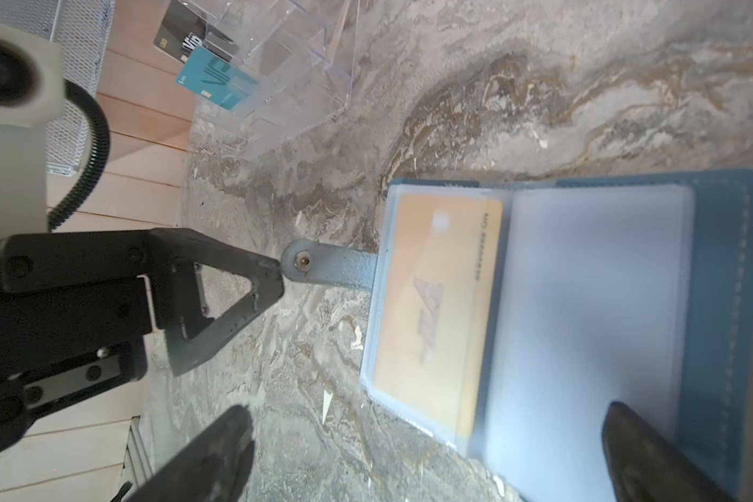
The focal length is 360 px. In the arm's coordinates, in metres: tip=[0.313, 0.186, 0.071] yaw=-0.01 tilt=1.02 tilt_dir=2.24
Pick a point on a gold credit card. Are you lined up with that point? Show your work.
Gold credit card: pixel (437, 304)
Going straight down, the gripper lands at: (513, 396)
Error right in the picture ≈ -0.032 m
Error up in the picture ≈ 0.031 m
Picture right, in the arm's axes = (cos(yaw), sin(yaw)) = (cos(-0.01), sin(-0.01)) = (1.000, -0.010)
Picture up, in the arm's axes = (-sin(yaw), cos(yaw)) = (0.010, 1.000)
Move = error right × picture right + error up × picture up = -0.032 × (1.000, -0.010) + 0.031 × (0.010, 1.000) = (-0.032, 0.031) m
Target = tip + move = (0.313, 0.186) + (-0.032, 0.031) = (0.281, 0.217) m
Length of the move = √((-0.032)² + 0.031²) = 0.045 m
Lined up (within 0.02 m)? 0.045 ≥ 0.02, so no
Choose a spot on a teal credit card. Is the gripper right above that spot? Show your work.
Teal credit card: pixel (216, 80)
Going straight down, the gripper lands at: (513, 396)
Error right in the picture ≈ -0.267 m
Error up in the picture ≈ 0.225 m
Picture right, in the arm's axes = (cos(yaw), sin(yaw)) = (cos(-0.01), sin(-0.01)) = (1.000, -0.010)
Picture up, in the arm's axes = (-sin(yaw), cos(yaw)) = (0.010, 1.000)
Move = error right × picture right + error up × picture up = -0.267 × (1.000, -0.010) + 0.225 × (0.010, 1.000) = (-0.265, 0.228) m
Target = tip + move = (0.313, 0.186) + (-0.265, 0.228) = (0.048, 0.414) m
Length of the move = √((-0.265)² + 0.228²) = 0.350 m
Lined up (within 0.02 m)? 0.350 ≥ 0.02, so no
